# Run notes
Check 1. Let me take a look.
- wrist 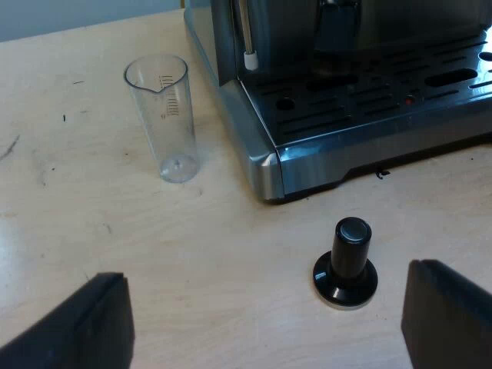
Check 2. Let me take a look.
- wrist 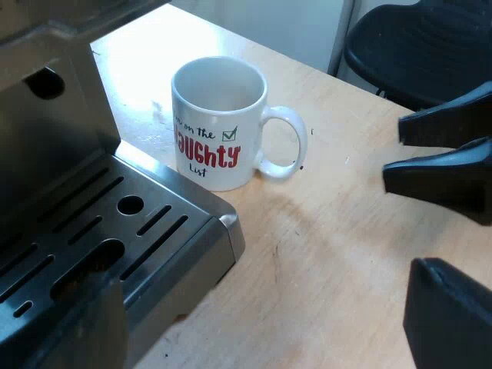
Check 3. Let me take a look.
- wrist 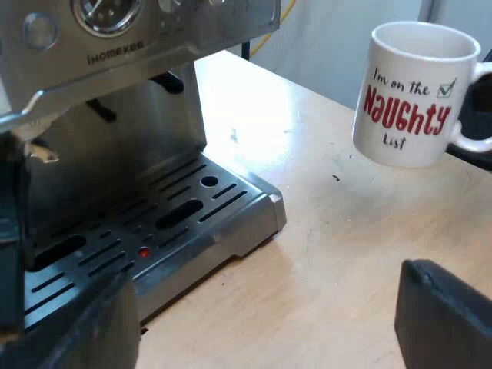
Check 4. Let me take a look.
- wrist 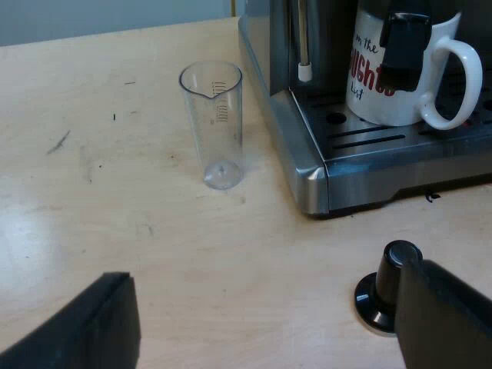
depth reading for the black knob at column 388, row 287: 0.320 metres
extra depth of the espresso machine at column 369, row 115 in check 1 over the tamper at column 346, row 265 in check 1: 0.091 metres
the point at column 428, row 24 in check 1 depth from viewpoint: 0.498 metres
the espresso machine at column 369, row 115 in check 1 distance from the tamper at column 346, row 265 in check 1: 0.157 metres
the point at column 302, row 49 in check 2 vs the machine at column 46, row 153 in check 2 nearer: the machine at column 46, row 153 in check 2
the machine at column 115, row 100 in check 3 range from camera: 0.429 metres
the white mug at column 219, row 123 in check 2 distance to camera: 0.369 metres
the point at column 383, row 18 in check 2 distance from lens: 1.074 metres
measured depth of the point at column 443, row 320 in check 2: 0.101 metres
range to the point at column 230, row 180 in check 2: 0.424 metres
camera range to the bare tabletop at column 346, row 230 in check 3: 0.533 metres
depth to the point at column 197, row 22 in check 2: 0.637 metres
